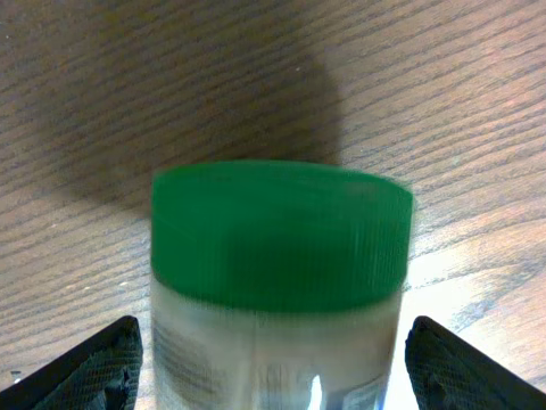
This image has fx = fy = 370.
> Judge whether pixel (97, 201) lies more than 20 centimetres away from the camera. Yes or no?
no
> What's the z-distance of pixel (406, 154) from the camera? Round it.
13 centimetres
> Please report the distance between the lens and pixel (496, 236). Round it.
14 centimetres
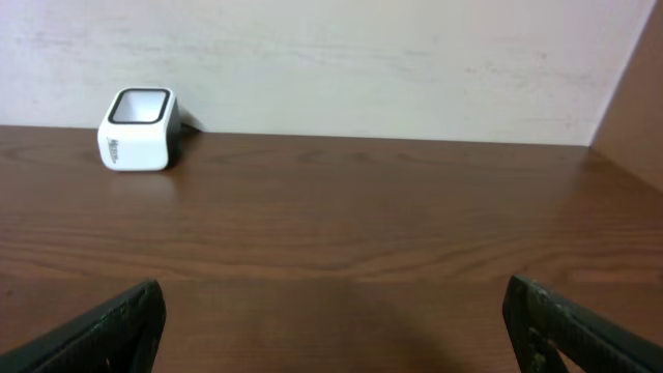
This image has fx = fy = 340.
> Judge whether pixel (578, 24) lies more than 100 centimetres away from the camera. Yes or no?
no
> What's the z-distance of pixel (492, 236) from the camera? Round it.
39 centimetres
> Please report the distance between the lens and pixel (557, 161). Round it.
58 centimetres
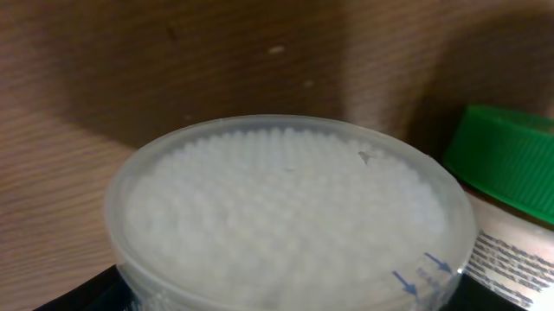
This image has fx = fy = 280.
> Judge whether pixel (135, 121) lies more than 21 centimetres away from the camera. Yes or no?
no
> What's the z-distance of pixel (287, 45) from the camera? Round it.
11 centimetres
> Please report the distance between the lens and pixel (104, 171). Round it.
12 centimetres
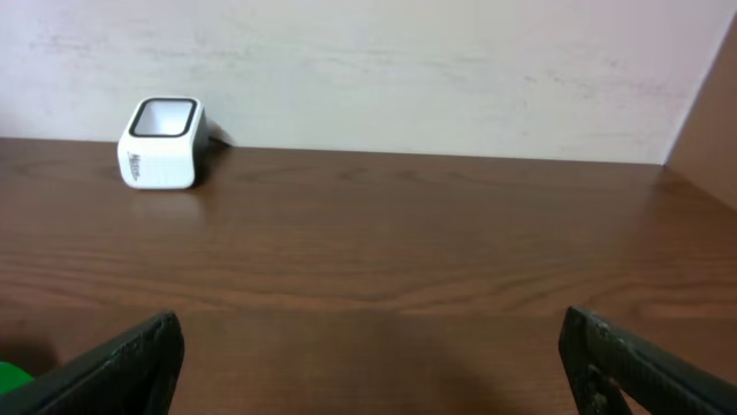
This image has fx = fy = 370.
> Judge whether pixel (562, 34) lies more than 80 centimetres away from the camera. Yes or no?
no
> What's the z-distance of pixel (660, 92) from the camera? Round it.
57 centimetres
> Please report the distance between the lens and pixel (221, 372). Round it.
26 centimetres
